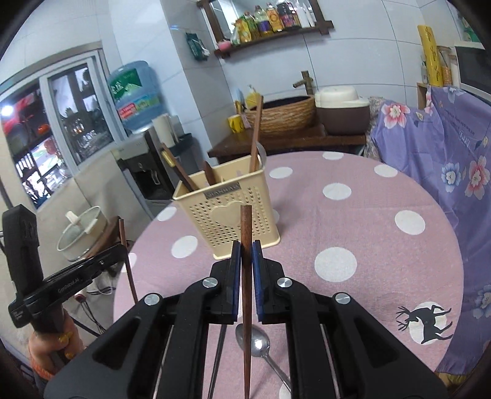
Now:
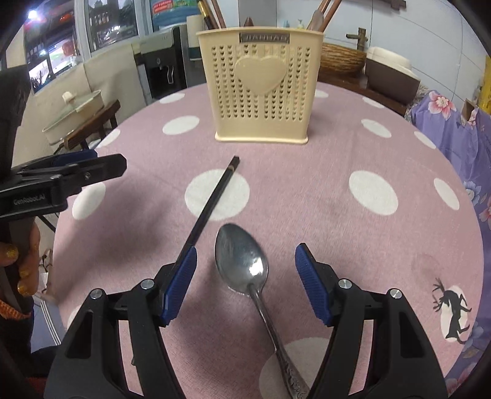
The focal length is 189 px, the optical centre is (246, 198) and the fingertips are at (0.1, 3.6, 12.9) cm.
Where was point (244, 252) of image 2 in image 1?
[252, 337]
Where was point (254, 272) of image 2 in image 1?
[260, 346]
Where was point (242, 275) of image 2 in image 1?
[254, 349]
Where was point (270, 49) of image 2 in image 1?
[229, 197]
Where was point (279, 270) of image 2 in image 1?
[275, 340]
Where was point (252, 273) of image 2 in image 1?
[259, 346]
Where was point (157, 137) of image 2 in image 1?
[170, 261]
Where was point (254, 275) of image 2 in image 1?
[261, 347]
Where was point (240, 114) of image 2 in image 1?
[226, 240]
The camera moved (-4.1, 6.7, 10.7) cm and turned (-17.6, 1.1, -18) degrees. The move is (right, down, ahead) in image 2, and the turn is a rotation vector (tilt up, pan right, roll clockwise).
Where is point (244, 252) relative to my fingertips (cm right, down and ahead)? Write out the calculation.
In image 1: (252, 337)
Lens distortion: too large to triangulate
Depth ≈ 13.8 cm
Right of the camera ≈ -0.1 cm
Down from the camera ≈ 4.1 cm
Offset = (right, down, depth) - fingertips = (-0.1, 4.1, 13.8) - (0.1, 3.6, 12.9) = (-0.2, 0.5, 0.9) cm
Between the fingers? maybe
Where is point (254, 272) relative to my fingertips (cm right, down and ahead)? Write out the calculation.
In image 1: (260, 346)
Lens distortion: too large to triangulate
Depth ≈ 13.1 cm
Right of the camera ≈ 0.6 cm
Down from the camera ≈ 5.4 cm
Offset = (right, down, depth) - fingertips = (0.6, 5.4, 13.1) - (0.1, 3.6, 12.9) = (0.5, 1.8, 0.2) cm
Between the fingers? maybe
